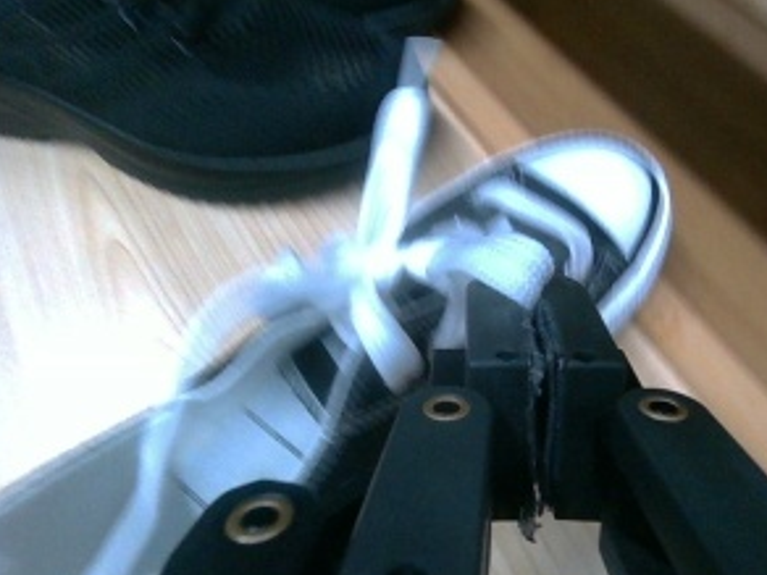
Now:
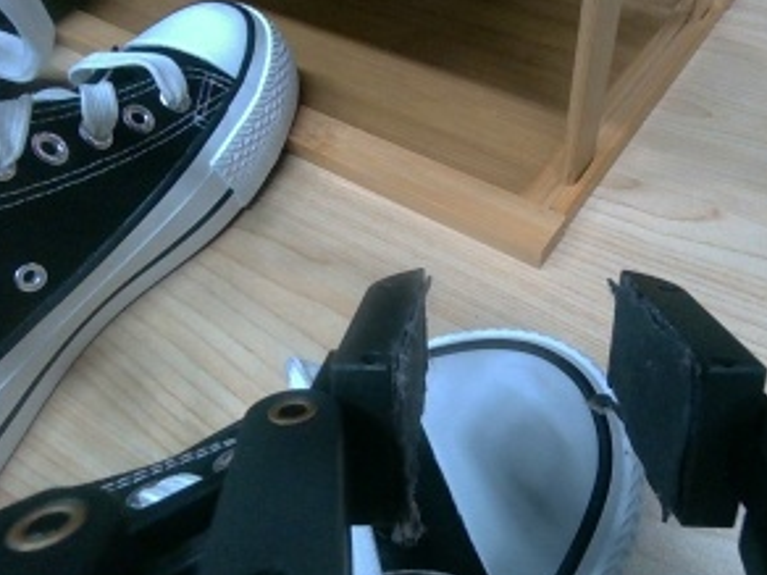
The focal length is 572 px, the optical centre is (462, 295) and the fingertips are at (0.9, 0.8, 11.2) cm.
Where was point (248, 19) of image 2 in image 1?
[654, 189]
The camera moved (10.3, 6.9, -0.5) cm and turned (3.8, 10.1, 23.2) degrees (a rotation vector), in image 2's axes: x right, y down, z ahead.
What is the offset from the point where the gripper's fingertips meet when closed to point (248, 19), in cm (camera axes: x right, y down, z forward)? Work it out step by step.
In image 1: (654, 189)
Lens distortion: small
Without the rotation = (654, 189) rotated by (-3.8, -10.1, -23.2) degrees = (502, 186)
Shift in x = 502 - 248 = 254 px
Pixels from centre = 502 - 462 = 40 px
Depth = (focal length * move right - pixels from centre * move ahead) / shift = (572 * 10.3 - 40 * (-0.5)) / 254 = (5891.6 - (-20)) / 254 = 5911.6 / 254 = 23.3 cm
Right of the camera = (x - centre x) * depth / focal length = (248 - 462) * 23.3 / 572 = -8.7 cm
Down from the camera = (y - centre y) * depth / focal length = (19 - 295) * 23.3 / 572 = -11.2 cm
Offset = (right, down, depth) - fingertips = (-8.7, -11.2, 23.3) - (0.9, 0.8, 11.2) = (-9.6, -12.0, 12.1) cm
Would closing now pinch that exact spot? no
